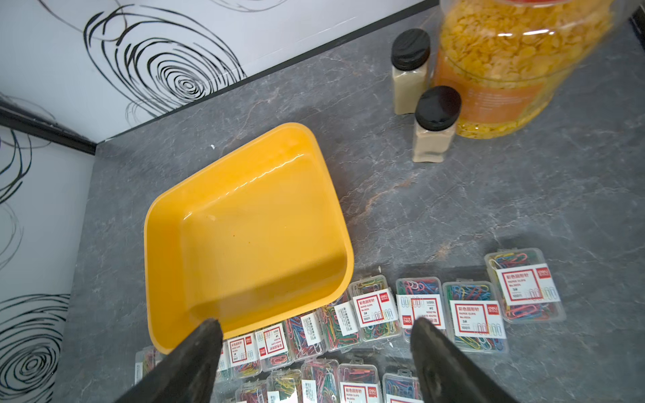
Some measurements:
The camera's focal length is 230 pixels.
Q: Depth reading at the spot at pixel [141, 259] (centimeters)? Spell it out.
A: Fifty centimetres.
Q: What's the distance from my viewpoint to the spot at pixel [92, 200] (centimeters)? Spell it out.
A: Sixty-two centimetres.
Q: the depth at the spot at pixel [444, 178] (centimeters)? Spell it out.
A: Thirty-one centimetres.
